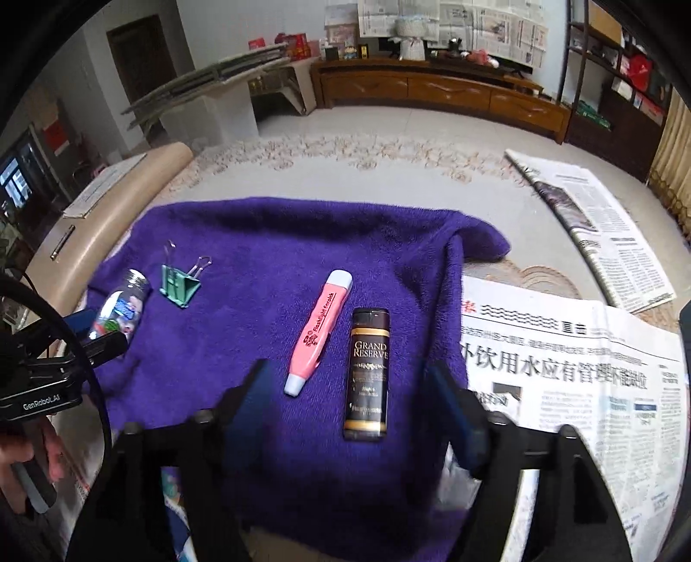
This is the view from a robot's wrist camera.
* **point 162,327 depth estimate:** 0.184 m
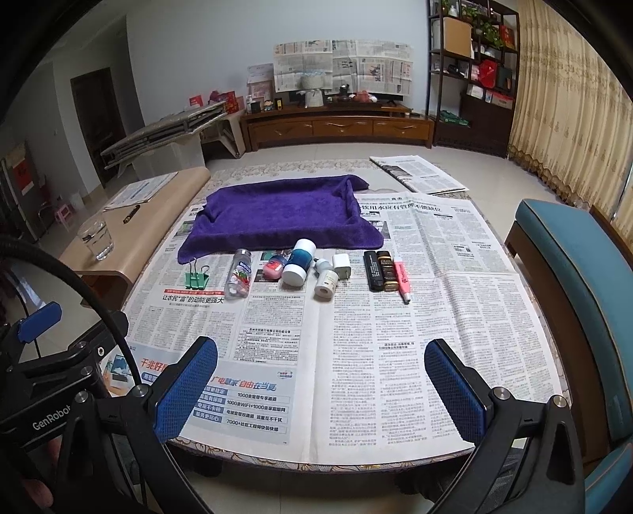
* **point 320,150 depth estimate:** 1.966 m
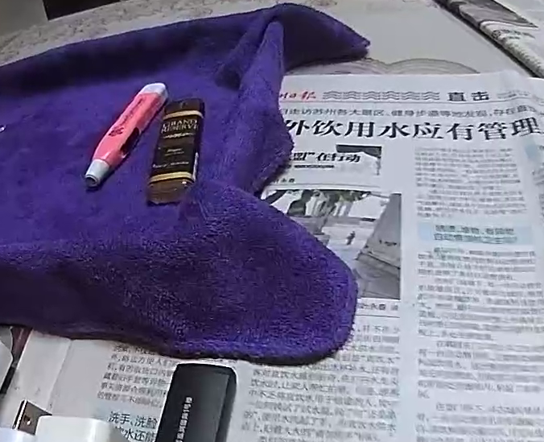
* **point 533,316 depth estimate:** 0.158 m
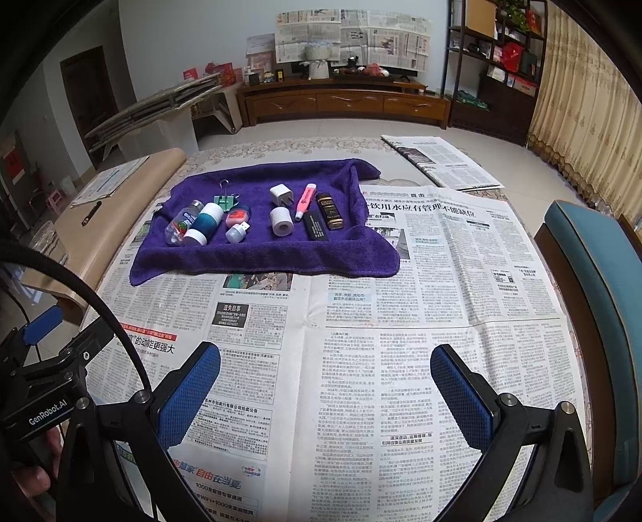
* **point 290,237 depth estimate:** 0.332 m
